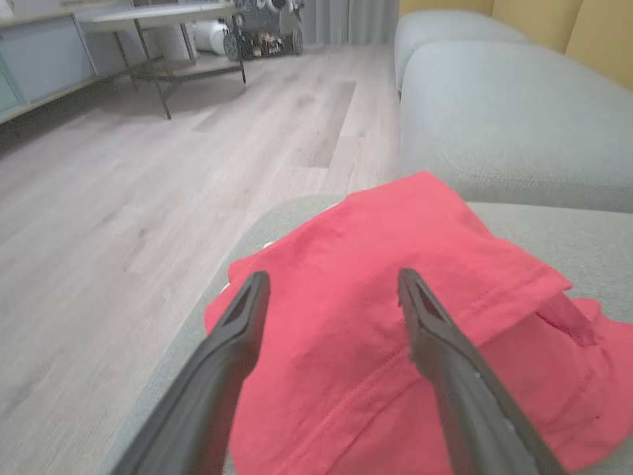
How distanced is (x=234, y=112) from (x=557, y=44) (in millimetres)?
1529

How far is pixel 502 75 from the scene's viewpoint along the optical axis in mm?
819

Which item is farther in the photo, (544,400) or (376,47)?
(376,47)

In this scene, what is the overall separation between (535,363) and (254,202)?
0.99 meters

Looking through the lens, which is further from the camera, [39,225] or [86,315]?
[39,225]

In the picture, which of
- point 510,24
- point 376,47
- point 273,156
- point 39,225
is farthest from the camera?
point 376,47

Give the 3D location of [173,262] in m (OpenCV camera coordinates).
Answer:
(-0.384, 0.067, 0.881)

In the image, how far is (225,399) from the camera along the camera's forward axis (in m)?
0.07

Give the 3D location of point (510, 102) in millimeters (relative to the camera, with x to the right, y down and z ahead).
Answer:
(403, -281, 654)

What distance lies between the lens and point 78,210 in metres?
1.12

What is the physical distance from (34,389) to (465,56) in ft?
4.63

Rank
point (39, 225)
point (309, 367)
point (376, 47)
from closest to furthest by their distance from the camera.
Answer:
point (309, 367)
point (39, 225)
point (376, 47)

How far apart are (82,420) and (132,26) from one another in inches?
64.70

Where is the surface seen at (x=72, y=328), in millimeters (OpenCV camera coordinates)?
(-553, 206, 728)

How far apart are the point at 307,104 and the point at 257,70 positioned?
96.0 centimetres

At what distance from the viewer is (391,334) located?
0.15m

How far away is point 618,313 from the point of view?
0.23 m

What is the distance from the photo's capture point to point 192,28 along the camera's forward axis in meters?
2.94

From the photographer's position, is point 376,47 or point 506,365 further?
point 376,47

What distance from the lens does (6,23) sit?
143.3 cm

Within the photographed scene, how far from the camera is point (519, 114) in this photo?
606 mm

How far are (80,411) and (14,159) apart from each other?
4.856 ft

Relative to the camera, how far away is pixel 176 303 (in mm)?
764
